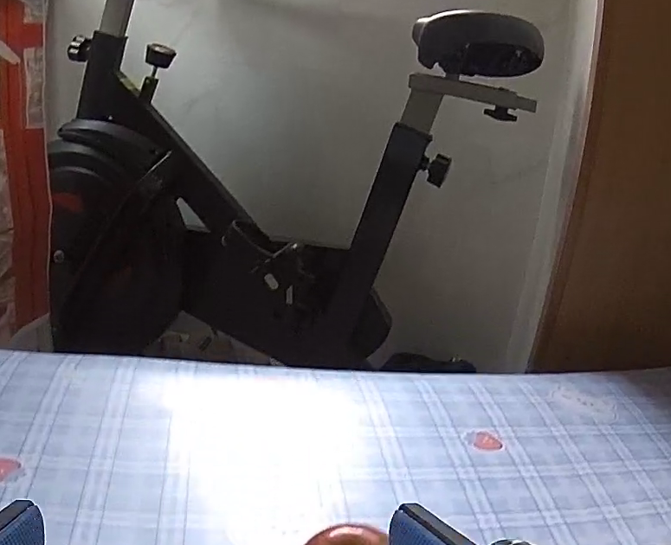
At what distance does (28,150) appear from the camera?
988 mm

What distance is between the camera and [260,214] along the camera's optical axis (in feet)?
4.385

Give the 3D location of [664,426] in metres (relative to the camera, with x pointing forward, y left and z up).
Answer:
(0.539, -0.319, -0.133)

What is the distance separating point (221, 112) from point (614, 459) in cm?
104.6

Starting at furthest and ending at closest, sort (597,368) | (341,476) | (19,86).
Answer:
(19,86) > (597,368) > (341,476)

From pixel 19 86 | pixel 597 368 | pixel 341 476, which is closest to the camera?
pixel 341 476

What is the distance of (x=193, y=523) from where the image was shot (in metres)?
0.376

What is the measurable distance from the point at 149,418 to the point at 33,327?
0.745 metres

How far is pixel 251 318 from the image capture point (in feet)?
3.862

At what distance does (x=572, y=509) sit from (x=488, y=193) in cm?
93.4

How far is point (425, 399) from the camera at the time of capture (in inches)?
21.45

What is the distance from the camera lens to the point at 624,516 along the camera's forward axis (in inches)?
16.56

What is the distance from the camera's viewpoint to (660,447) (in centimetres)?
50.4

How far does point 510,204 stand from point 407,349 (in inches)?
15.03

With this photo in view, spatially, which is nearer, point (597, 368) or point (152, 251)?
point (597, 368)

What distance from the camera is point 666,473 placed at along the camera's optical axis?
1.546 feet

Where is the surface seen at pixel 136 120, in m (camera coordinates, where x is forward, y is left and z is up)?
(1.081, 0.346, 0.278)

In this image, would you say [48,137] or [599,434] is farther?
[48,137]

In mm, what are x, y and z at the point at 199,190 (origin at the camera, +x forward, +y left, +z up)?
(1098, 235, 146)

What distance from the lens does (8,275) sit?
3.259 ft

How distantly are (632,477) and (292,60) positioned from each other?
3.357ft

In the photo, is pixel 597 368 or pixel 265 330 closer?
pixel 597 368

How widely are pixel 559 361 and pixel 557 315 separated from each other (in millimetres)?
55
